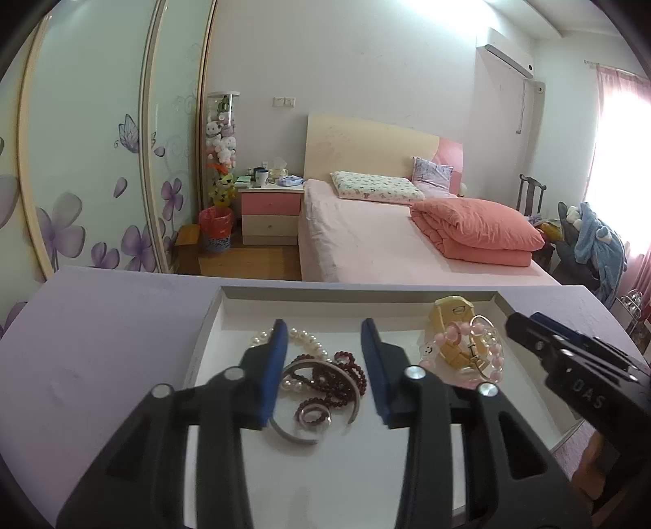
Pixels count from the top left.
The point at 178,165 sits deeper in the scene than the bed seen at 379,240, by twenty-three centimetres.
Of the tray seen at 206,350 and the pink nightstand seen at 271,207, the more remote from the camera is the pink nightstand.
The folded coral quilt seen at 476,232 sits ninety-nine centimetres from the camera.
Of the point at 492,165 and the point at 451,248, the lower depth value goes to the point at 451,248.
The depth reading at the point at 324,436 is fourteen centimetres.
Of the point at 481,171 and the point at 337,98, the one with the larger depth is the point at 481,171.
